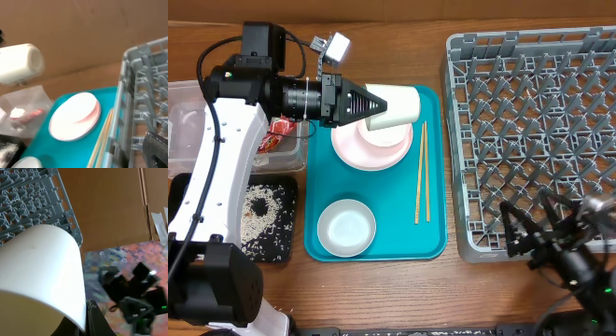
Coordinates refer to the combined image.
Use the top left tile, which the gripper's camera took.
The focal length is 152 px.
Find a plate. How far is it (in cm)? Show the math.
Location: (74, 116)
Edge pixels: (53, 136), (98, 100)
Apparent span = √((98 − 53)² + (136 − 100)²) = 58 px
Actual span ≈ 18.2 cm
Distance from the camera = focal length × actual span / apparent span = 152 × 18.2 / 58 = 47.7 cm
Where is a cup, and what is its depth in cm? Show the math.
Location: (18, 63)
Edge pixels: (13, 46), (19, 83)
Apparent span = √((19 − 13)² + (83 − 46)²) = 37 px
Actual span ≈ 7.2 cm
Distance from the camera = focal length × actual span / apparent span = 152 × 7.2 / 37 = 29.6 cm
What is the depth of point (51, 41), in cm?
76.1
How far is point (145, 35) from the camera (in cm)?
56.4
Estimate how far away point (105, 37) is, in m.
0.629
